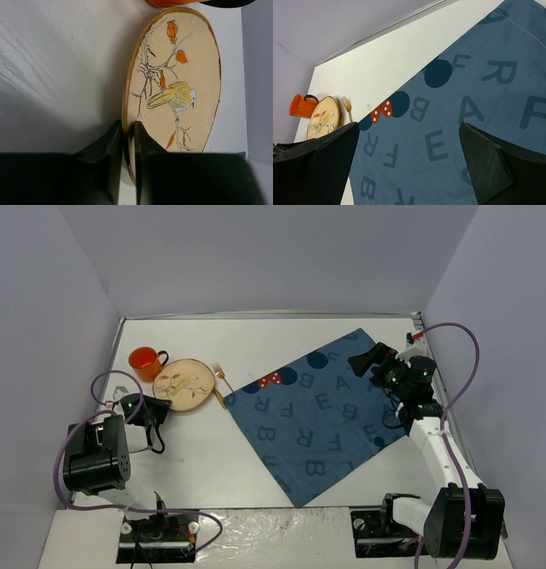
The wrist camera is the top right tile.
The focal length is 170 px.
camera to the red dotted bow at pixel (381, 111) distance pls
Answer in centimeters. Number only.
46.9
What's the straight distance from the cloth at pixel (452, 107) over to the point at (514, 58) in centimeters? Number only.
14.3
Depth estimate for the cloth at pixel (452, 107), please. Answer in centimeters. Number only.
34.7
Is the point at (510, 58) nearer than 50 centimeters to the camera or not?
Yes.
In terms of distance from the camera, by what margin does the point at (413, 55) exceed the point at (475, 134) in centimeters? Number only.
35.4
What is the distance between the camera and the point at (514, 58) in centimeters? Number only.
30.4
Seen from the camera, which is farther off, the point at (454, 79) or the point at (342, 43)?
point at (342, 43)
